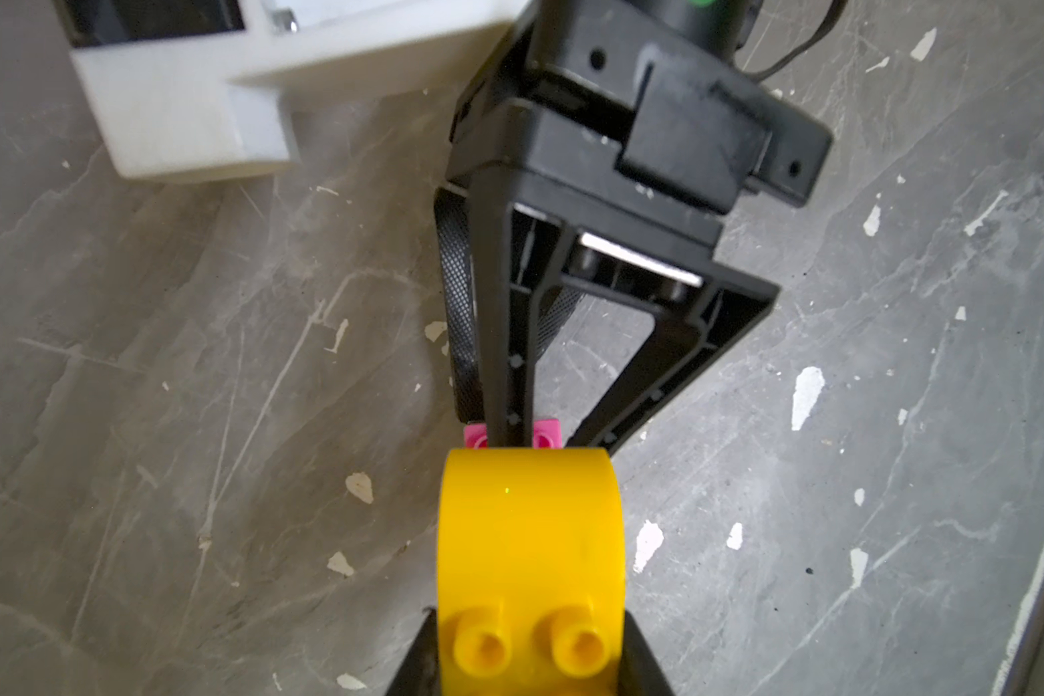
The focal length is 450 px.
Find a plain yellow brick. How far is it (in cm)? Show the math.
Location: (530, 537)
Edges: (437, 610), (624, 610)
Size in pixels = 624 - 437 = 187 px
Physical size ≈ 3.1 cm
Distance from the camera = focal length × physical size / size in pixels = 450 × 3.1 / 187 = 7.5 cm
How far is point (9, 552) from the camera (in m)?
0.17
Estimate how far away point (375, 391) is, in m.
0.18
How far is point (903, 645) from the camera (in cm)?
19.0
